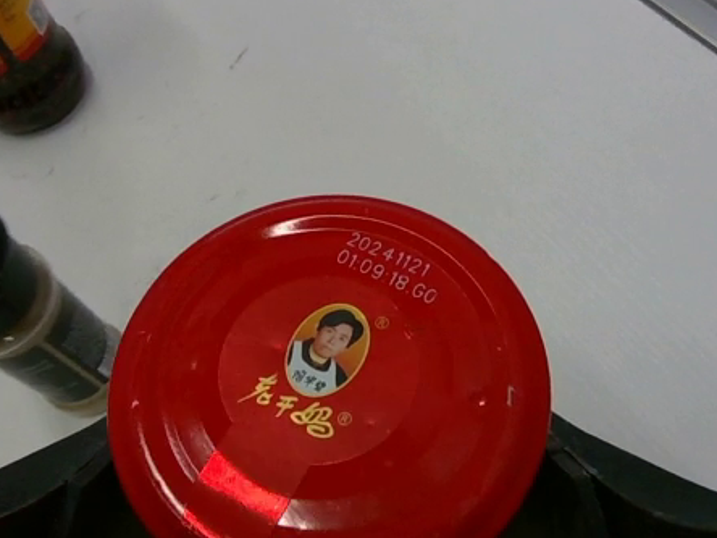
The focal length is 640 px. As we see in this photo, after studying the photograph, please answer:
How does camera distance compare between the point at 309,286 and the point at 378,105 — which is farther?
the point at 378,105

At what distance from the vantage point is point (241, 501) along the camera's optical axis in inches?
3.16

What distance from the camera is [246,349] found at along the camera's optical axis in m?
0.09

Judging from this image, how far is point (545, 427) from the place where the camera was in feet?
0.29

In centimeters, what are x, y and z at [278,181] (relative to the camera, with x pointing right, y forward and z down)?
(-3.8, 30.6, -4.2)

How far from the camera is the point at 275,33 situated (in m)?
0.35

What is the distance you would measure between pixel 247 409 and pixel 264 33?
0.31m

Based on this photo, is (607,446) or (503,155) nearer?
(607,446)

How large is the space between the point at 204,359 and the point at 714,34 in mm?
355

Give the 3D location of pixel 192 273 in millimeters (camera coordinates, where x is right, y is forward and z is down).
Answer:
(-26, 99, 1)

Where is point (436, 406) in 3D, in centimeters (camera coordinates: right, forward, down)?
(1.1, 8.6, 1.9)

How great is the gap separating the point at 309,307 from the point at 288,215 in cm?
1.7

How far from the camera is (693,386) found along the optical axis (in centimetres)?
24.8

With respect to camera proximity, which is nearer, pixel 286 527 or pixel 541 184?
pixel 286 527

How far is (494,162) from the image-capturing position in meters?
0.30

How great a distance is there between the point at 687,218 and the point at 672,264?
0.03 m

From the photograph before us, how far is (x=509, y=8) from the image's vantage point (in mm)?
351

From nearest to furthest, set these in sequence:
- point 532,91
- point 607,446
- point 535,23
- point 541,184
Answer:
point 607,446, point 541,184, point 532,91, point 535,23

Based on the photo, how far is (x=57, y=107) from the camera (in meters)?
0.32

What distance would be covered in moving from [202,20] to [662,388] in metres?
0.30

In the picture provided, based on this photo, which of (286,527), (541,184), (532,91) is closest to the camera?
(286,527)

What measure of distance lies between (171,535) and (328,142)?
0.25 meters

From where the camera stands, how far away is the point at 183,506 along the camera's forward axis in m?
0.08
